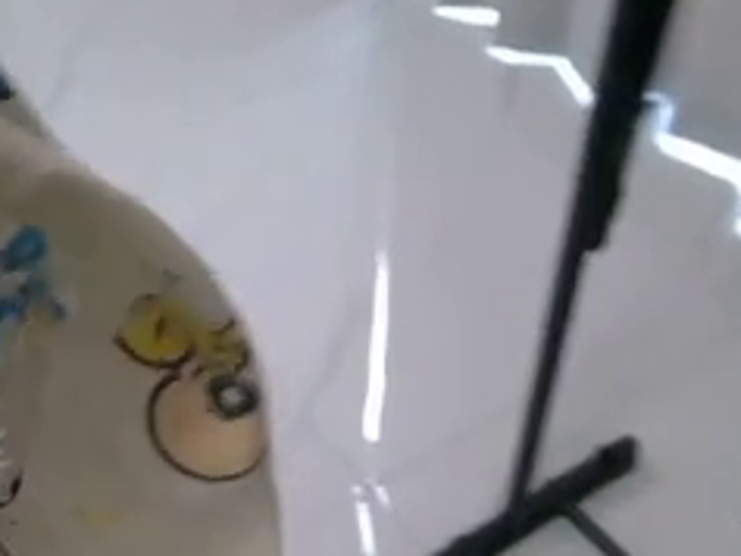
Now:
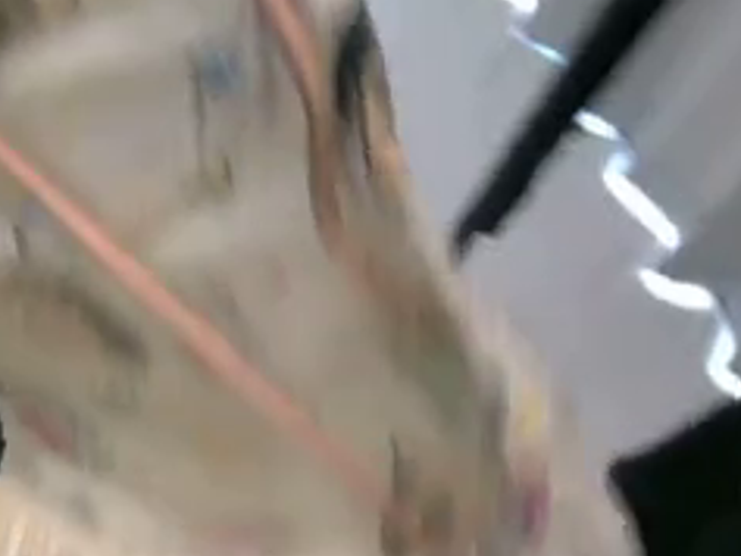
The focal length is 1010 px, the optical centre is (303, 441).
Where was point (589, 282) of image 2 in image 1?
[696, 257]
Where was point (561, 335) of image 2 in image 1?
[686, 317]
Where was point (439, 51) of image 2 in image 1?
[444, 100]
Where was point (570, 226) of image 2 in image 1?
[647, 207]
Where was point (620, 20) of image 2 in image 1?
out of view
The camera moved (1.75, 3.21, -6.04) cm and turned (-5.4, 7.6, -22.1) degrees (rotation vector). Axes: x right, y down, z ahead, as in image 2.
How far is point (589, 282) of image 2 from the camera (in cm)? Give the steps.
In image 1: (696, 257)
Lens distortion: small
Corrected for the turn = (696, 257) rotated by (5.4, -7.6, 22.1) degrees = (612, 303)
Parallax in x = 612 - 589 = 23 px
Pixels from centre = 612 - 303 = 309 px
Depth = (focal length * move right - pixels from centre * move ahead) / parallax = (1010 * 1.75 - 309 * (-6.04)) / 23 = (1767.5 - (-1866.36)) / 23 = 3633.86 / 23 = 158.0 cm
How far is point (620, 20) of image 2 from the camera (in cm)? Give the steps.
In image 1: out of view, so can't triangulate
Depth ≈ 74.8 cm
